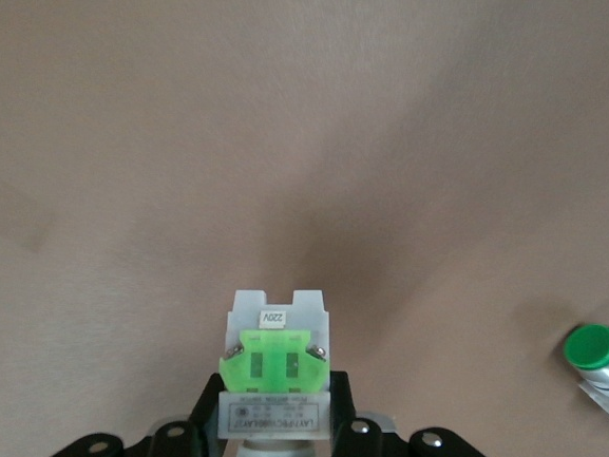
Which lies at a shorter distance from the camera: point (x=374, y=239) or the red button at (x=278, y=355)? Going with the red button at (x=278, y=355).
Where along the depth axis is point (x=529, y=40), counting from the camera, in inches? About 7.0 in.
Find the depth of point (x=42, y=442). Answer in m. 0.210 m from the camera.
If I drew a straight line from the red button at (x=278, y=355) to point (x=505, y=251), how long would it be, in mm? roughly 124 mm
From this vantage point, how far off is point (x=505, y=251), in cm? It's roughly 19.7 cm from the lens.
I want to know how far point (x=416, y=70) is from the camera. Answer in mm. Point (x=416, y=70) sits about 180 mm away.
